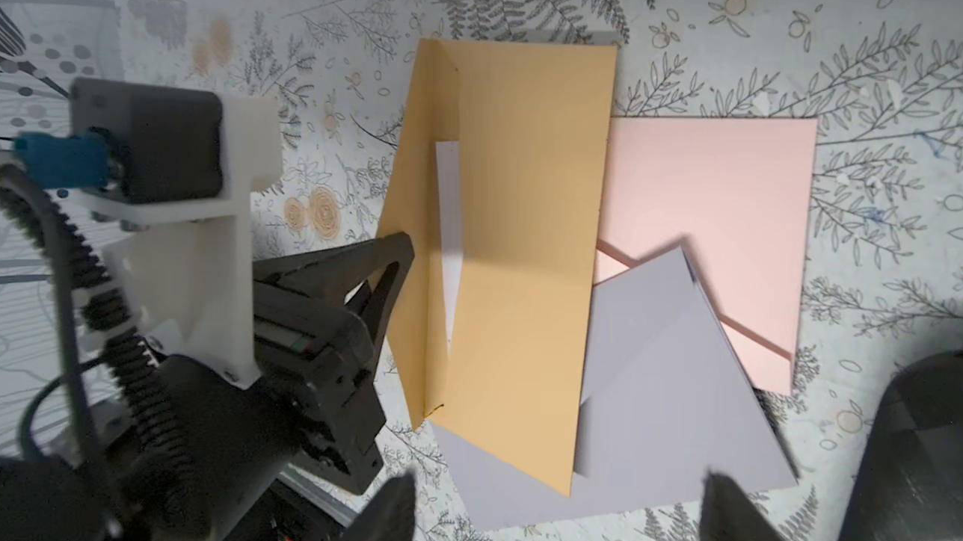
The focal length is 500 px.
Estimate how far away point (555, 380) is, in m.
0.28
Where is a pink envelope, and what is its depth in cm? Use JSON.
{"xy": [706, 181], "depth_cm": 22.6}
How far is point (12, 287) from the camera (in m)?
0.54
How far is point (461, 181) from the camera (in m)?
0.29
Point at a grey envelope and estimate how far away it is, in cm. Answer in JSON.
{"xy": [671, 418], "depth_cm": 24.8}
